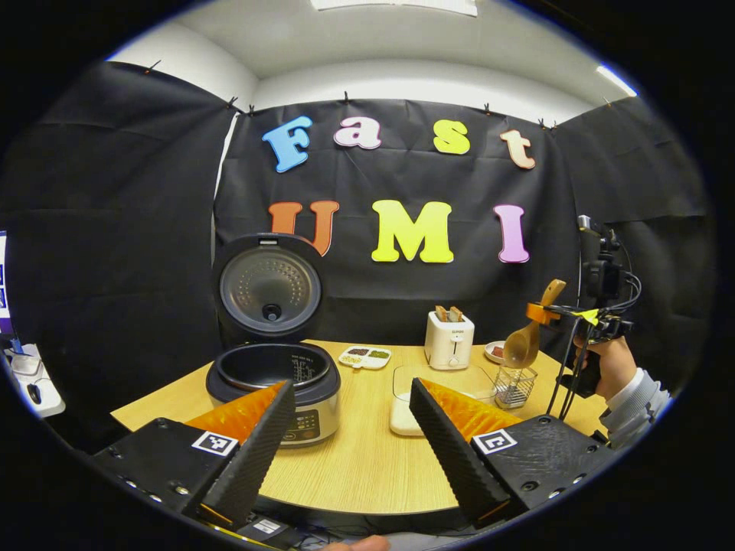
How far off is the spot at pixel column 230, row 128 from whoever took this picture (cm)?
93.3 centimeters, roughly.

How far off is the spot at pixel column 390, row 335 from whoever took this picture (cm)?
98.0 centimeters, roughly.

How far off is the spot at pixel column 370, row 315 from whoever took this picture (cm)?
98.1 centimeters, roughly.

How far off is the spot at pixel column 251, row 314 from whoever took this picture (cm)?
44.9 centimeters, roughly.

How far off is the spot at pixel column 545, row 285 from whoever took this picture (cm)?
84.4 centimeters, roughly.

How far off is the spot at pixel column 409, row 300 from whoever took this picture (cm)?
97.4 centimeters, roughly.

